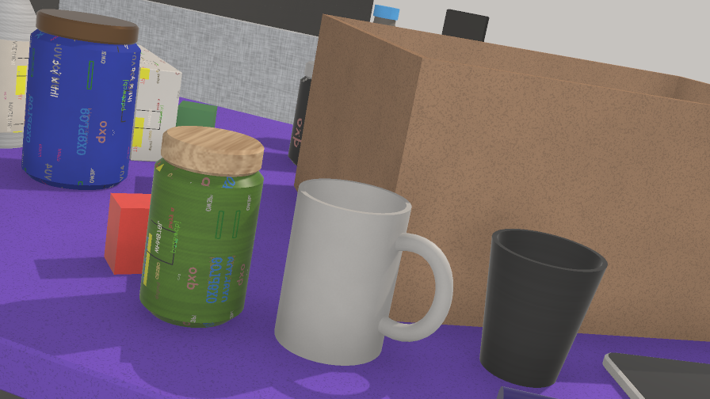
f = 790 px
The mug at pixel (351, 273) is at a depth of 425 mm.
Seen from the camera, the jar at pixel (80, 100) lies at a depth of 624 mm.
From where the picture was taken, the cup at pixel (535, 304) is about 437 mm away.
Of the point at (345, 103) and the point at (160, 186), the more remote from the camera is the point at (345, 103).
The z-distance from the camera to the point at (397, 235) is 432 mm.
